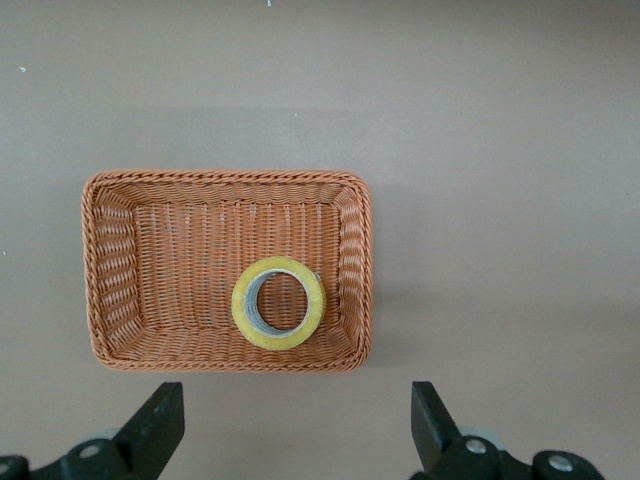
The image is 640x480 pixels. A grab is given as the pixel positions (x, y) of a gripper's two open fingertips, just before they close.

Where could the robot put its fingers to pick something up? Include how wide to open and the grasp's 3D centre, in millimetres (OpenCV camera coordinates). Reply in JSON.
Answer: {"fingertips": [[232, 276], [263, 289]], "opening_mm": 42, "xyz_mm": [-95, 49, 490]}

